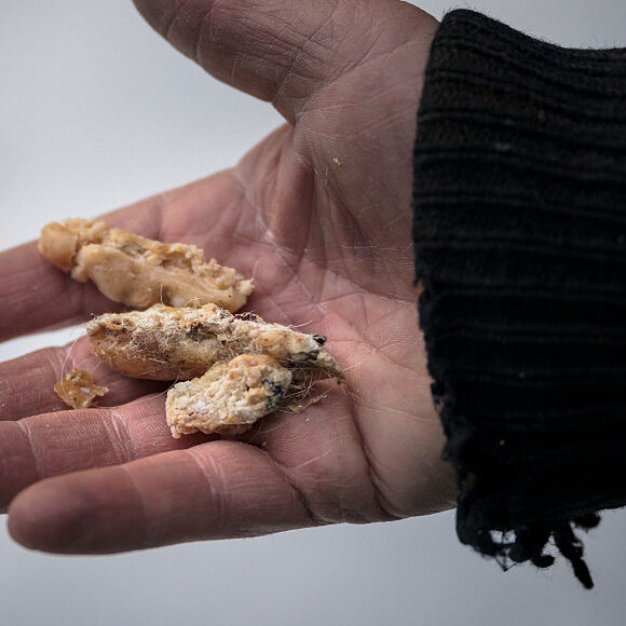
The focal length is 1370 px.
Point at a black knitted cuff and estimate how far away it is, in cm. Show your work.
Position in the image: (577, 282)
Endpoints: (557, 46), (588, 583)
Apparent size = √((588 - 557)² + (583 - 46)²) = 538 px
Physical size ≈ 12.5 cm
Depth = focal length × physical size / apparent size = 1370 × 12.5 / 538 = 31.8 cm
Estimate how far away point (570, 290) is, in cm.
31.6
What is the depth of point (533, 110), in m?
0.330
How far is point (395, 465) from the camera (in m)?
0.337
